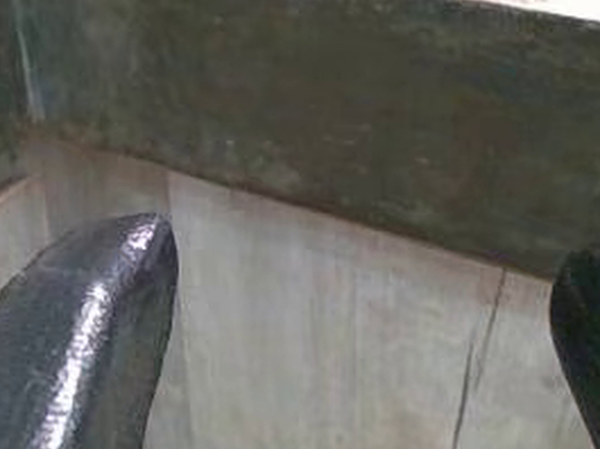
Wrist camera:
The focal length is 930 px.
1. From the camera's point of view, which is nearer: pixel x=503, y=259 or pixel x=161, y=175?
Pixel x=503, y=259 is the nearer one.
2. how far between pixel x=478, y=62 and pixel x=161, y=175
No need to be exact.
It's about 14 centimeters.
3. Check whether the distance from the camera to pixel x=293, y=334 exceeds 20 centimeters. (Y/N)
Y
